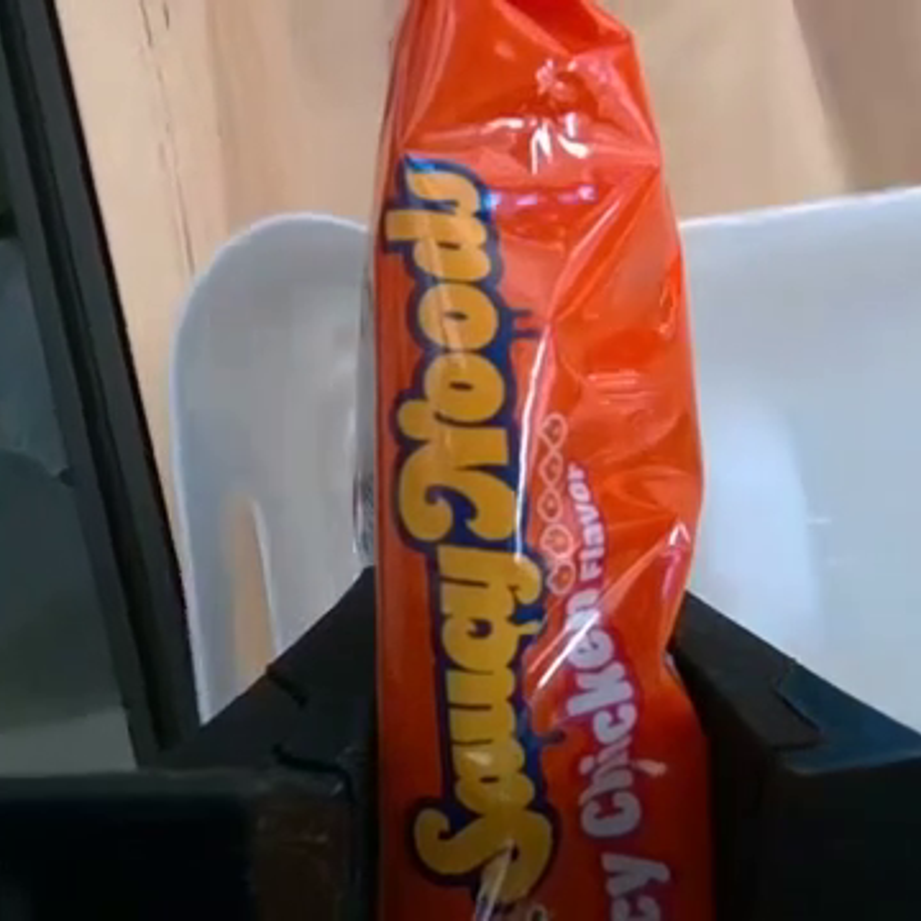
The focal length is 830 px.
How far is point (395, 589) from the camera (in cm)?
7.1
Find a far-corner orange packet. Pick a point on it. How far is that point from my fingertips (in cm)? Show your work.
Where the fingertips would meet: pixel (511, 606), depth ≈ 10.9 cm
Far-corner orange packet: pixel (535, 420), depth ≈ 7.1 cm
Ahead = object depth - fingertip depth = 7.1 - 10.9 = -3.8 cm
Right of the fingertips ≈ -0.2 cm
Down from the fingertips ≈ -2.2 cm
Distance = √(ahead² + right² + down²) = √((-3.8)² + (-0.2)² + (-2.2)²) = 4.4 cm
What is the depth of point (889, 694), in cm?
20.1
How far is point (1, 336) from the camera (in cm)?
92.1
